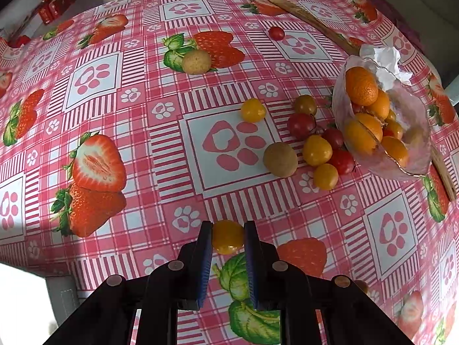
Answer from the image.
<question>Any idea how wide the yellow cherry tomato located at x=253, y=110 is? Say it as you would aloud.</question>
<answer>Two centimetres.</answer>
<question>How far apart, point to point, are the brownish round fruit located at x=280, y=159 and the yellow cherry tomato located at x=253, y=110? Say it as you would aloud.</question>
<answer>Five centimetres.</answer>
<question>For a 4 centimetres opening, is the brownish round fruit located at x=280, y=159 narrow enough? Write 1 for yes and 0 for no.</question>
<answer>1</answer>
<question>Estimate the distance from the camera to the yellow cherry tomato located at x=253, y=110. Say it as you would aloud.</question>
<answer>Fifteen centimetres.</answer>
